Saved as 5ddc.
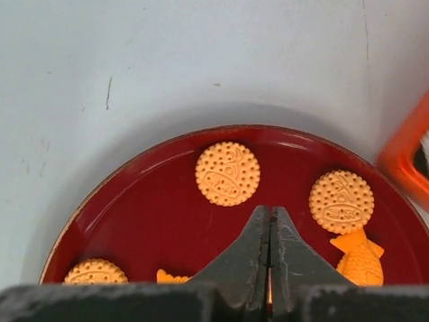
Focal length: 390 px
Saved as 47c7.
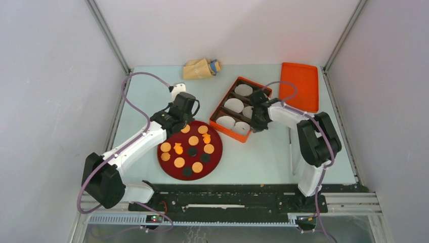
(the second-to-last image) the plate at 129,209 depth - 30.6cm
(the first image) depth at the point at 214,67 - 31.0cm
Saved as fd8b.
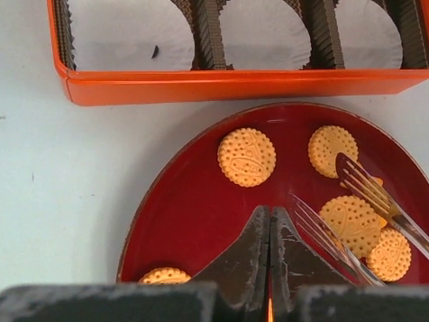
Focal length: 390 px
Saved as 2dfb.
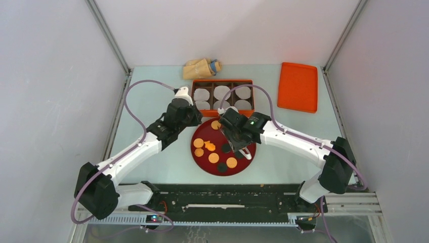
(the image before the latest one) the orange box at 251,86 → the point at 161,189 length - 10.3cm
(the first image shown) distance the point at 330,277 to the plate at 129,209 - 24.4cm
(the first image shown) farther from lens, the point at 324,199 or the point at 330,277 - the point at 324,199
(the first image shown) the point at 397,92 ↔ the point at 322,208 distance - 11.2cm
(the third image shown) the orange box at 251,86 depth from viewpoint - 30.1cm
